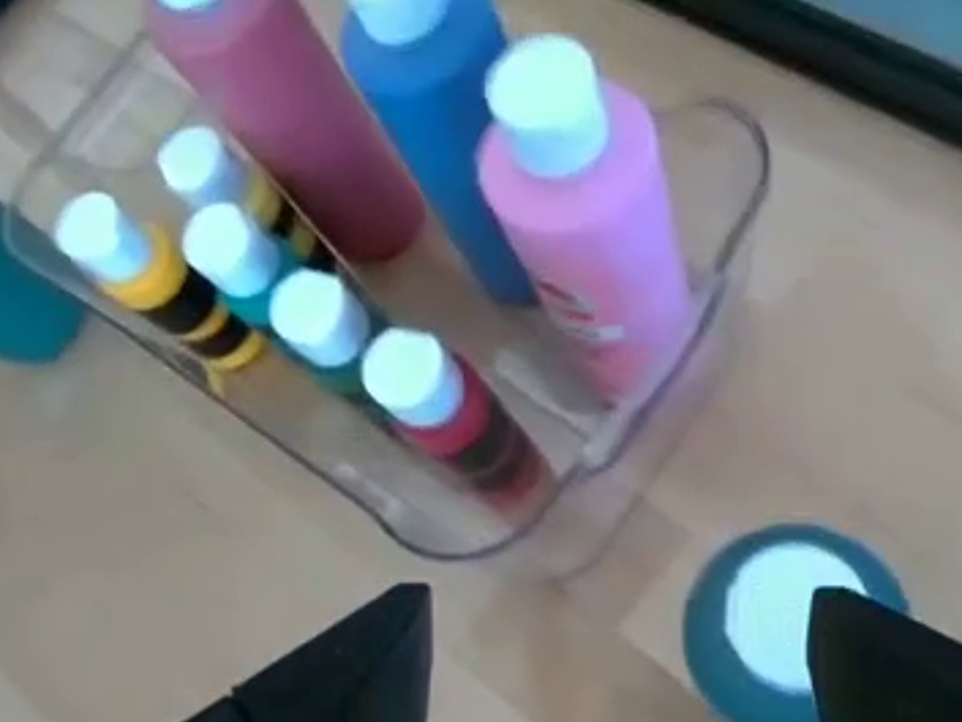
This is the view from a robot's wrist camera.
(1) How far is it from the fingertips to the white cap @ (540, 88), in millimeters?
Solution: 154
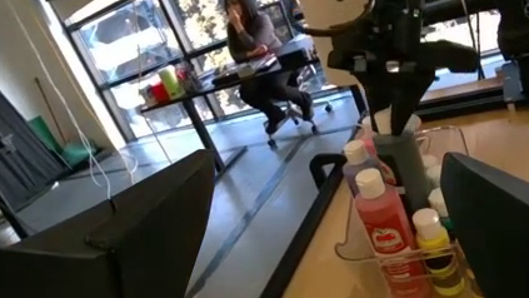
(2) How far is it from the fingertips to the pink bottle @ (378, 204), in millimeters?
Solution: 347
